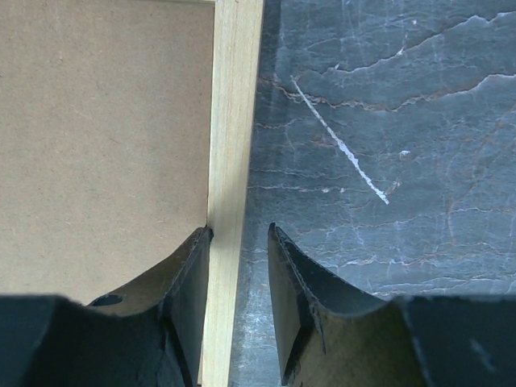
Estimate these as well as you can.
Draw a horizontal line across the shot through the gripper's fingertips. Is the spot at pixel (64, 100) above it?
yes
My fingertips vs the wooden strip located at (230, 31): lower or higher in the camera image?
lower
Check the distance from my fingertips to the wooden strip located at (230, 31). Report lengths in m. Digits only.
0.079
